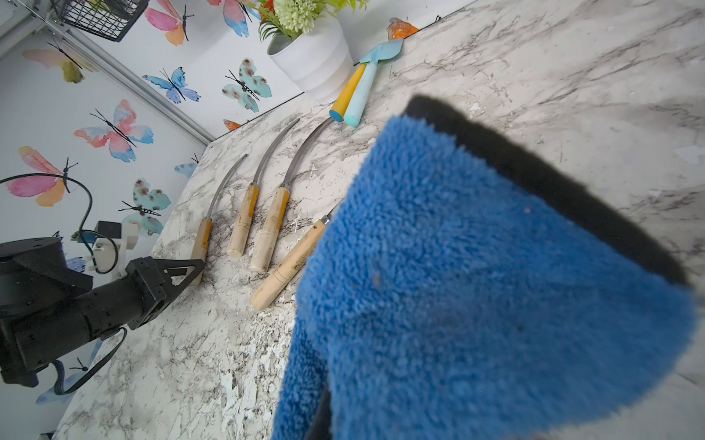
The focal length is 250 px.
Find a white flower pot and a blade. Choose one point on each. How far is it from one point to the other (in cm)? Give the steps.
White flower pot: pixel (314, 60), depth ≈ 38.5 cm
Blade: pixel (312, 138), depth ≈ 42.7 cm
Offset in the image plane ≈ 10.2 cm
Depth offset = 42.7 - 38.5 = 4.2 cm
Distance = sqrt(offset in the image plane^2 + depth offset^2) = sqrt(10.2^2 + 4.2^2) = 11.0 cm
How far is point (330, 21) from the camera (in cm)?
36.3
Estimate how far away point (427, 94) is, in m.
0.33
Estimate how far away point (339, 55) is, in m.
0.40
